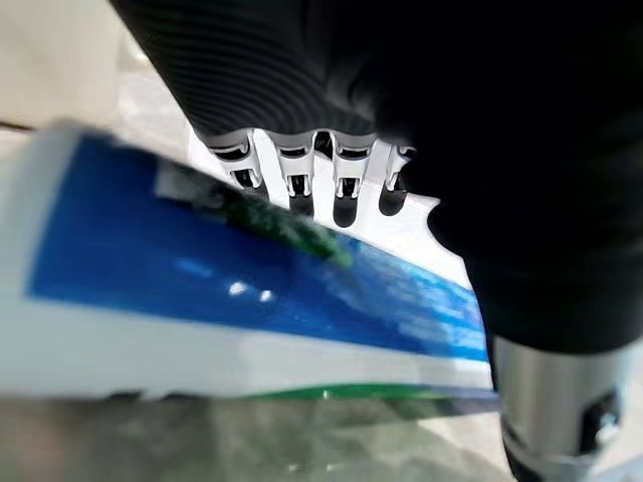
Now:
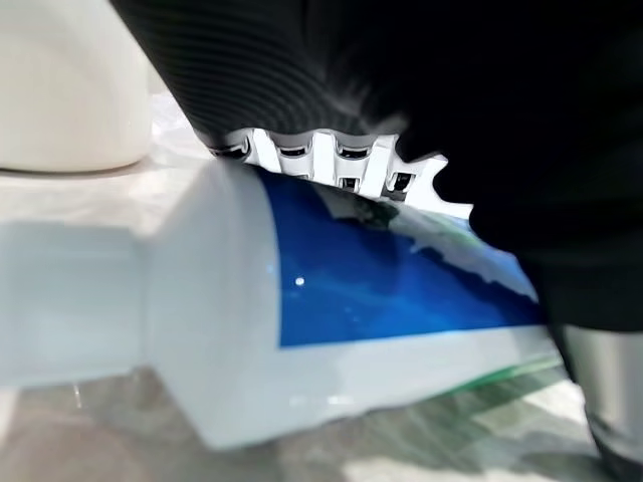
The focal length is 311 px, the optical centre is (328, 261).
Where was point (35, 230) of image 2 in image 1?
out of view
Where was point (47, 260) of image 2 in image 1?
out of view
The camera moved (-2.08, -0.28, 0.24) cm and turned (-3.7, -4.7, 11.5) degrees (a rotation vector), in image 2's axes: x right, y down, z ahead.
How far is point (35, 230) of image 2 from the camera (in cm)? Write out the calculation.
Match in image 1: out of view, so can't triangulate
Depth: about 6.4 cm
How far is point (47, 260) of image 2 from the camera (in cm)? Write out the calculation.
Match in image 1: out of view, so can't triangulate
Depth: about 6.1 cm
